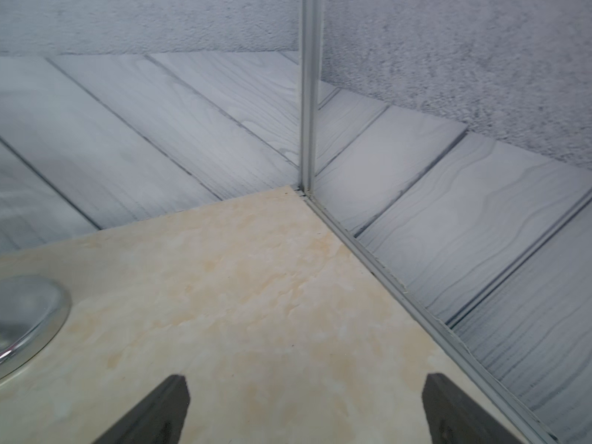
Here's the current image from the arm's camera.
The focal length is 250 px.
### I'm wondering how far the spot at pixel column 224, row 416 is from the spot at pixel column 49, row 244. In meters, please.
0.409 m.

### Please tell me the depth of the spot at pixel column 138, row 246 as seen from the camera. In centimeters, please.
41.9 cm.

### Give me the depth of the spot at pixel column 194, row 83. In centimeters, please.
45.3 cm.

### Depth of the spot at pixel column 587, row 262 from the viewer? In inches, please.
8.4 in.

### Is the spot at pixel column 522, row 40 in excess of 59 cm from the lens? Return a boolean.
False

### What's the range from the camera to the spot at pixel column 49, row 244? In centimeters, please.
42.4 cm.

